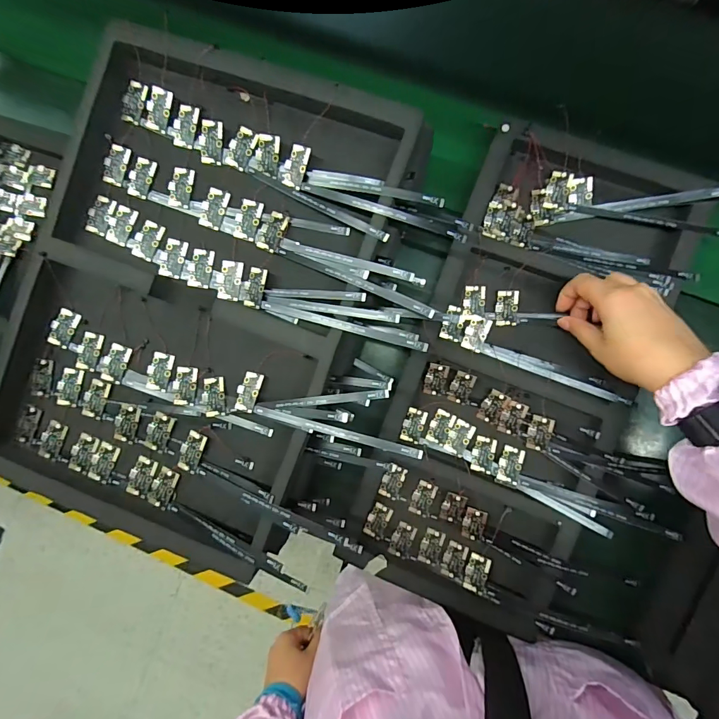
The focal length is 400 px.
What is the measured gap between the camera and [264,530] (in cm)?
34.9

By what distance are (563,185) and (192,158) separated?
0.371m

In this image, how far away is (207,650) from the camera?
1.228 m

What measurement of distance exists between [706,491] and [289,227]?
388 mm

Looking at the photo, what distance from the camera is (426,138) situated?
1.203 ft

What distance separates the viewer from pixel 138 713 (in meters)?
1.284

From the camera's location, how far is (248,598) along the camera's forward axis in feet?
3.925

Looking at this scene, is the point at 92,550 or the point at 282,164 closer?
the point at 282,164

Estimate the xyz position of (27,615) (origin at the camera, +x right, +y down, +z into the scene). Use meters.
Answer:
(-1.124, 0.867, 1.351)

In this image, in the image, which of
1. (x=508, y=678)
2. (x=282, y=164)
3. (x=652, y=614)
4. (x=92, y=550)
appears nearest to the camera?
(x=508, y=678)

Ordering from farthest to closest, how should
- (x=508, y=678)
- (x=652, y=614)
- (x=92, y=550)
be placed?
(x=92, y=550), (x=652, y=614), (x=508, y=678)

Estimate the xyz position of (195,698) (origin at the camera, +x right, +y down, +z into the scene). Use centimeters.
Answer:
(-50.5, 104.3, 122.8)

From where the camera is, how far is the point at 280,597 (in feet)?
3.955

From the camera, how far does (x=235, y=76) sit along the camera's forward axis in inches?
13.56

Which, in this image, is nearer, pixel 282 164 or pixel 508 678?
pixel 508 678

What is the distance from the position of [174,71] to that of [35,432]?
0.376 metres

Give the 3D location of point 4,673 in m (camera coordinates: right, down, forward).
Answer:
(-1.194, 1.056, 1.341)

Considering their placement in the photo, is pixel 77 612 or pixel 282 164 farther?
pixel 77 612

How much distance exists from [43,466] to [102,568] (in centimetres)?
114.5

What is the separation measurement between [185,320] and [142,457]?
0.458 ft

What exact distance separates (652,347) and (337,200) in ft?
0.921

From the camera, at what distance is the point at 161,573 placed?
1.253m

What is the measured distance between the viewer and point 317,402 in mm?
342
